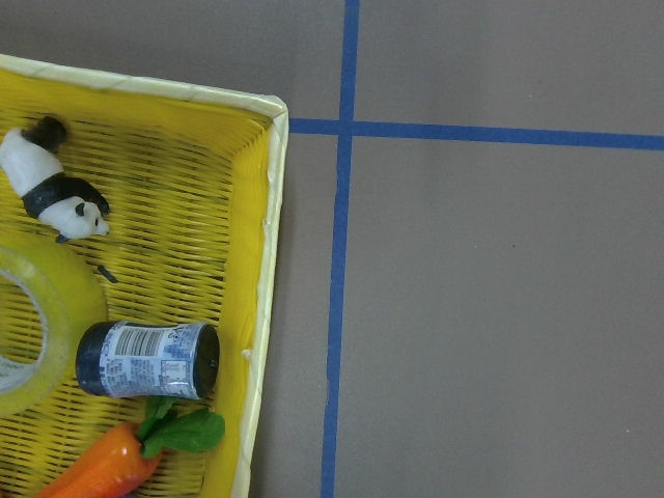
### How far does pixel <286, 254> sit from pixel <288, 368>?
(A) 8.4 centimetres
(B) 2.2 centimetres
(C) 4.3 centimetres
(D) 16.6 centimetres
A

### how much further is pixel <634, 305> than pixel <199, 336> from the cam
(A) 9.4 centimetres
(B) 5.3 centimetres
B

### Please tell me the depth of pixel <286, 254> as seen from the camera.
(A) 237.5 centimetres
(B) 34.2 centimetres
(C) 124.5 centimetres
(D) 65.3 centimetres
B

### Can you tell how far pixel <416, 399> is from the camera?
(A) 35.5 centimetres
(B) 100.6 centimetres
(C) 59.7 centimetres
A

